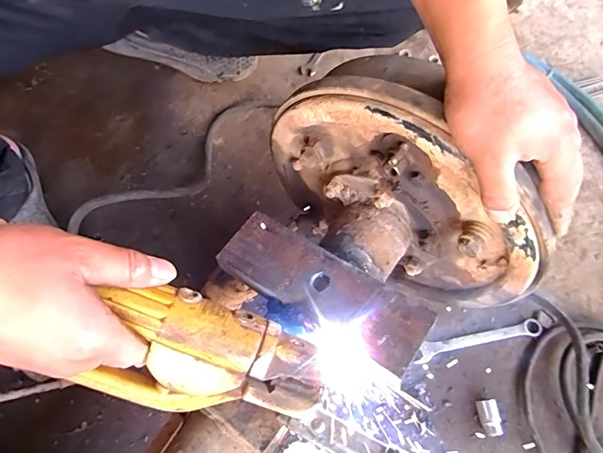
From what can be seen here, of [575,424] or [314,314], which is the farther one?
[575,424]

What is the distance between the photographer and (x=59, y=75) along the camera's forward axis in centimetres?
69.3

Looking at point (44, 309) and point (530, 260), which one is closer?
point (44, 309)

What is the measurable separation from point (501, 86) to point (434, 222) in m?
0.151

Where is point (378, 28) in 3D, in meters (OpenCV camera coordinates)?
(0.095, -0.242, 0.506)

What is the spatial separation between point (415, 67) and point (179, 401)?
1.047ft

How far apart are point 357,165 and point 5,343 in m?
0.305

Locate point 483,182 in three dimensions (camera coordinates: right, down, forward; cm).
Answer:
(12.9, -3.1, 29.4)

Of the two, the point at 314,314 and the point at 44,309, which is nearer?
the point at 44,309

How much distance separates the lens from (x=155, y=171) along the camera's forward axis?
24.90 inches

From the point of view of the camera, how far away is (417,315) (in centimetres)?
34.1

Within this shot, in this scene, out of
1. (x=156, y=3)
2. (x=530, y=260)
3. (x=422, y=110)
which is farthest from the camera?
(x=156, y=3)

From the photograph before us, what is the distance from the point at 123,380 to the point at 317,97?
26.9 centimetres

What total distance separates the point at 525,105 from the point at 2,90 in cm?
76.2

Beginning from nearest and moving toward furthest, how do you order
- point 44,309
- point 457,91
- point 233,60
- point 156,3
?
point 44,309 < point 457,91 < point 156,3 < point 233,60

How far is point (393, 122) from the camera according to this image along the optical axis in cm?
32.3

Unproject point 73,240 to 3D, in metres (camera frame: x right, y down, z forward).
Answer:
(-0.131, 0.008, 0.238)

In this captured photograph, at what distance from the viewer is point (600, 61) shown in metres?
0.787

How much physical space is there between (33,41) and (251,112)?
13.97 inches

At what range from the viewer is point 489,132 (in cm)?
27.4

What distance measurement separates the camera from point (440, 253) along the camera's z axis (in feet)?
1.384

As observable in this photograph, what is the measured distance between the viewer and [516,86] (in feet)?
0.872

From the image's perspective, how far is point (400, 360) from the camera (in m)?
0.327
